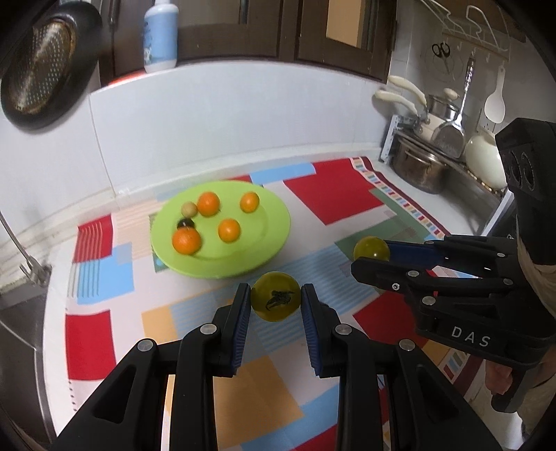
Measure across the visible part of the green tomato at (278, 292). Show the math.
Real span ≈ 2.8 cm
Edges: (254, 311), (295, 280)
Span in pixels = sqrt((295 - 254)^2 + (311 - 280)^2) = 51 px
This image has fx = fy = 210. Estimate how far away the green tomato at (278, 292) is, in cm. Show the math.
Distance from the camera = focal length * real span / span in pixels = 210 * 2.8 / 51 = 11.5 cm
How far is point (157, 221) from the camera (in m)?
0.305
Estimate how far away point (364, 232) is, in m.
0.346
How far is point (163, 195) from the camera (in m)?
0.356
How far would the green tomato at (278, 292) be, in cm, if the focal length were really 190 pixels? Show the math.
Distance from the camera = focal length * real span / span in pixels = 190 * 2.8 / 51 = 10.4 cm
